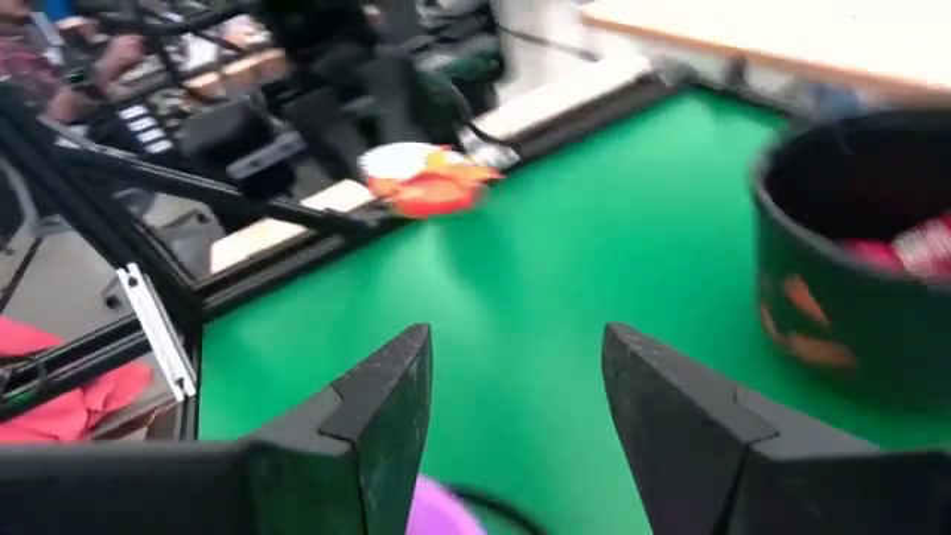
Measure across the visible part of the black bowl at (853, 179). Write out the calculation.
True size: about 17.9 cm
Edges: (852, 118), (852, 385)
Size in the image = 385 - 118 = 267 px
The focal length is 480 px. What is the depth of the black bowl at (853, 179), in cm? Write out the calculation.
Distance = focal length * true size / size in the image = 480 * 17.9 / 267 = 32.2 cm
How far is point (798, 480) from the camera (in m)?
0.05
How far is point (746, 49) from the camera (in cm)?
65.9
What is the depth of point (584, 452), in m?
0.34
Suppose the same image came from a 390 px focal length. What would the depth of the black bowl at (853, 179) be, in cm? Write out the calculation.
Distance = focal length * true size / size in the image = 390 * 17.9 / 267 = 26.1 cm
